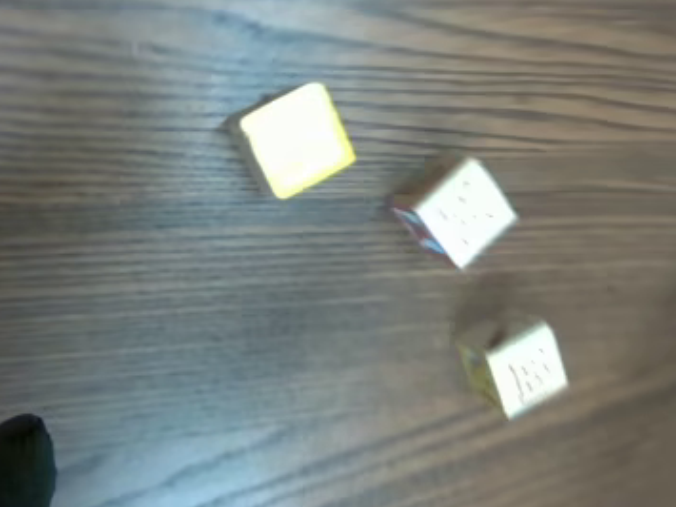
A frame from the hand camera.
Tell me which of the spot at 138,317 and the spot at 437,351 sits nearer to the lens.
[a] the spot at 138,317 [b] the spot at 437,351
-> a
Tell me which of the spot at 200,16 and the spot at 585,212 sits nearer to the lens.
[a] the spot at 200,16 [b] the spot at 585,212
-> a
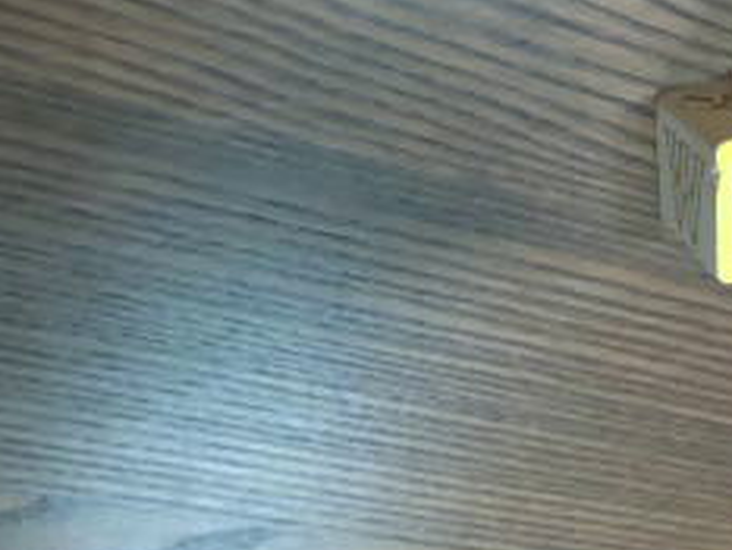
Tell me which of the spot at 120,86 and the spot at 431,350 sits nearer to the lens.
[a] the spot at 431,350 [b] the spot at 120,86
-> b
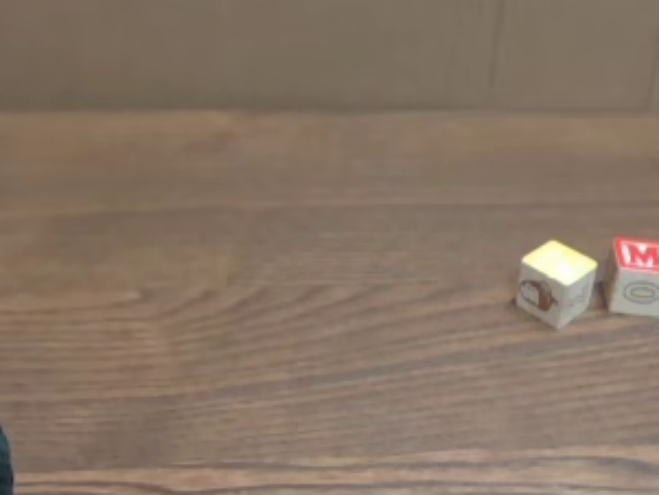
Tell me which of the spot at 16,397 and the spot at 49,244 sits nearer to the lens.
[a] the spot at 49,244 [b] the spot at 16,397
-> b
